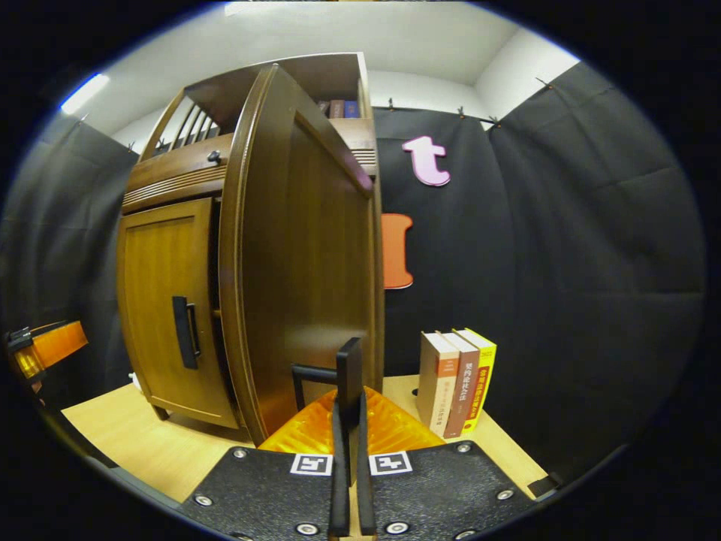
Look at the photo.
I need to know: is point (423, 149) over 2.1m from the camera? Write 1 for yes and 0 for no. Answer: 0
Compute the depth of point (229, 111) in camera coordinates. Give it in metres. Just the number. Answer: 0.648
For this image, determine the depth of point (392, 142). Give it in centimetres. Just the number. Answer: 93.7
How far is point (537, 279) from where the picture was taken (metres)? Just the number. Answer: 0.782
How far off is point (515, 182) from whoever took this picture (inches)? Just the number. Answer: 33.9
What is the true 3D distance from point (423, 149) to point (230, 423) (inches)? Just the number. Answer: 50.1
